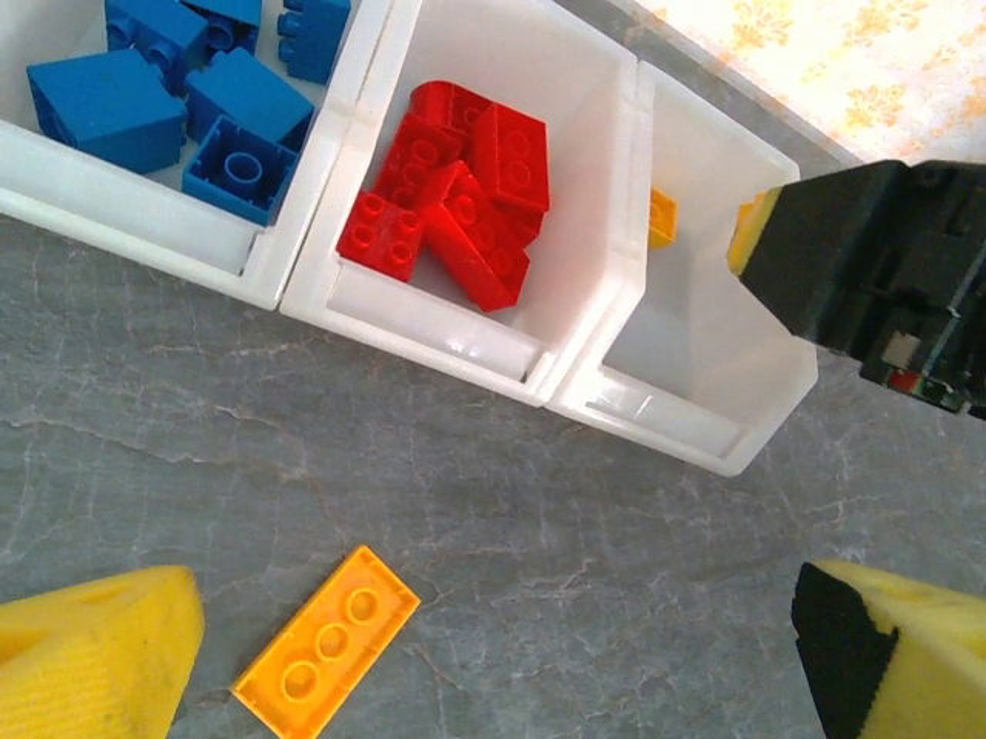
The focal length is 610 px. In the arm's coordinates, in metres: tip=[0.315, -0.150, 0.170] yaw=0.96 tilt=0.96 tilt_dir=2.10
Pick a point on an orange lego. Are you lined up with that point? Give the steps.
Orange lego: pixel (296, 685)
Going straight down, the gripper lands at: (276, 610)
Error right in the image ≈ 0.007 m
Error up in the image ≈ -0.024 m
Image right, in the arm's axes = (cos(yaw), sin(yaw)) = (cos(0.96), sin(0.96)) = (0.574, 0.819)
Image up, in the arm's axes = (-sin(yaw), cos(yaw)) = (-0.819, 0.574)
Move = error right * image right + error up * image up = 0.007 * (0.574, 0.819) + (-0.024) * (-0.819, 0.574) = (0.024, -0.008) m
Target = tip + move = (0.315, -0.150) + (0.024, -0.008) = (0.339, -0.158) m
Distance to move = sqrt(0.024^2 + (-0.008)^2) = 0.025 m
Lined up (within 0.02 m)? 0.025 >= 0.02, so no
